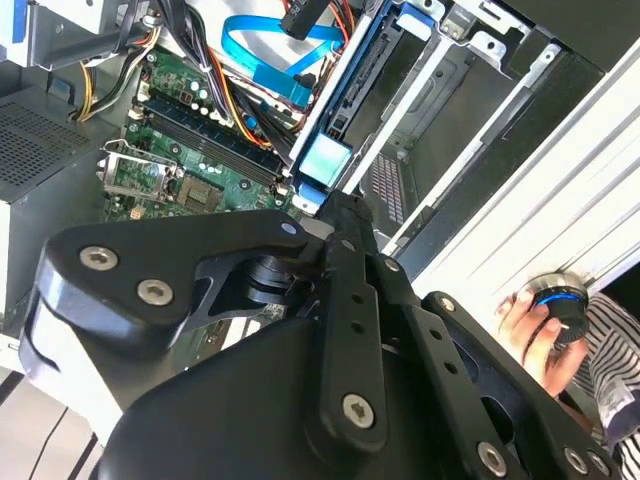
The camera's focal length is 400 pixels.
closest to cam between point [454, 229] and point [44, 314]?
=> Point [44, 314].
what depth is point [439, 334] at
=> 9.8 centimetres.
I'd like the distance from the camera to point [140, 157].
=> 38.0 centimetres.
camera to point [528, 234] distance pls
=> 42.0 centimetres.
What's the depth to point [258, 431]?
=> 6.3 centimetres.
